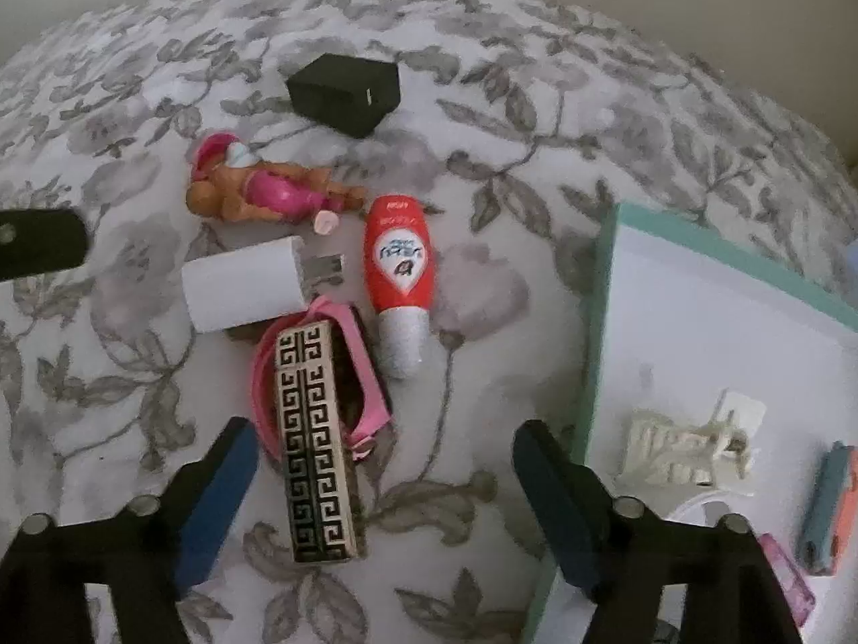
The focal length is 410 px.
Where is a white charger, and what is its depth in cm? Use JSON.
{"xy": [248, 292], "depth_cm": 13.8}
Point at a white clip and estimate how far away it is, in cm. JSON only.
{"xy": [684, 443], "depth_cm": 10.6}
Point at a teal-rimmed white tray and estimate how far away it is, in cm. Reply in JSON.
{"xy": [597, 322], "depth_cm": 14.1}
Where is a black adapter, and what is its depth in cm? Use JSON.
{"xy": [345, 94], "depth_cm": 19.2}
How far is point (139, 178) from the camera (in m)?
0.22
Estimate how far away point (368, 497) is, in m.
0.14
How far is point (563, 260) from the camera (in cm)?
17.7
